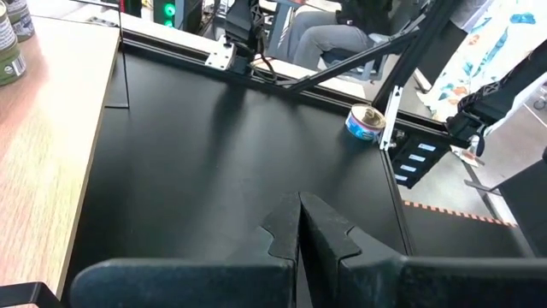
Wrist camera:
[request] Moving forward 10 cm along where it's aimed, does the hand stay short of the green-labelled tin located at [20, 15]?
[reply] yes
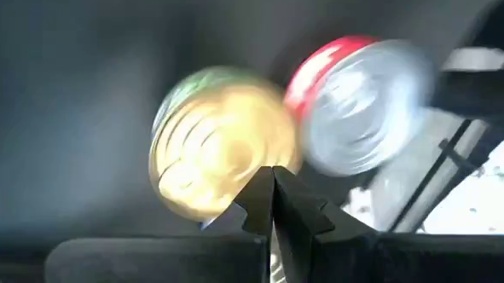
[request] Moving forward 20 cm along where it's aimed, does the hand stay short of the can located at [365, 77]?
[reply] no
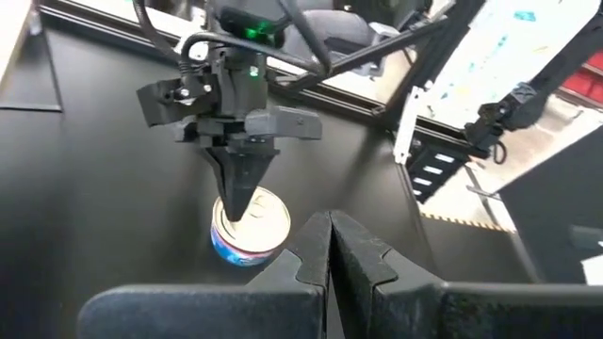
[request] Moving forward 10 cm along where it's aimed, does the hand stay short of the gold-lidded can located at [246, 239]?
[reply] yes
